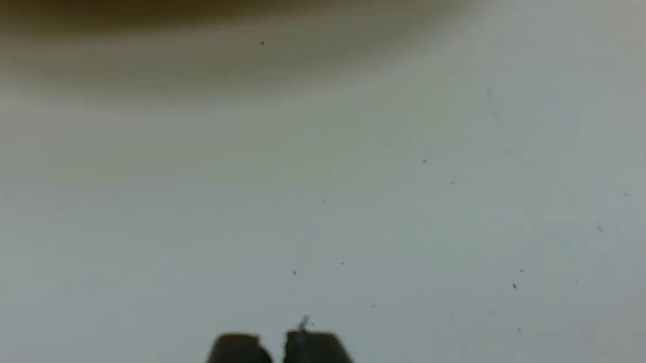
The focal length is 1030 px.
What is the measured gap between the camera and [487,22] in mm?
408

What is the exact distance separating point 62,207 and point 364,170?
101mm

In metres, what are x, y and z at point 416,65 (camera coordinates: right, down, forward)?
(0.035, -0.043, 0.389)

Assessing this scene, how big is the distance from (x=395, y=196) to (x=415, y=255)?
0.089 ft

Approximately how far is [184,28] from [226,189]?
10.0 centimetres

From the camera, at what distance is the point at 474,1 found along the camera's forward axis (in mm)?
420

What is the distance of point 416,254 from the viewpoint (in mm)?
317

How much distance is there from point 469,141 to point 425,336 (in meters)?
0.087

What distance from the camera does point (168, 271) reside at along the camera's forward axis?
0.314 meters

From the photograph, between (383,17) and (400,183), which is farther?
(383,17)

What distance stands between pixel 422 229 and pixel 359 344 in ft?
0.163

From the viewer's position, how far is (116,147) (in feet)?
1.178

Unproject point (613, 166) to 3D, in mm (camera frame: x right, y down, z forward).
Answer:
(94, -5, 344)

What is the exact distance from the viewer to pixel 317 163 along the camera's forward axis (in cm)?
34.9

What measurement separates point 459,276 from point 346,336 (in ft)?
0.133

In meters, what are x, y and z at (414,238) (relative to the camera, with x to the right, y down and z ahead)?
(0.028, 0.018, 0.322)

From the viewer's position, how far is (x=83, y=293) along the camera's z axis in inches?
12.14

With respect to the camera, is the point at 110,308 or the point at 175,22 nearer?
the point at 110,308

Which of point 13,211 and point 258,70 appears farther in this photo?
point 258,70

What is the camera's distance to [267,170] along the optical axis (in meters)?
0.347

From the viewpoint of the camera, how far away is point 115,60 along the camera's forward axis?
1.307ft
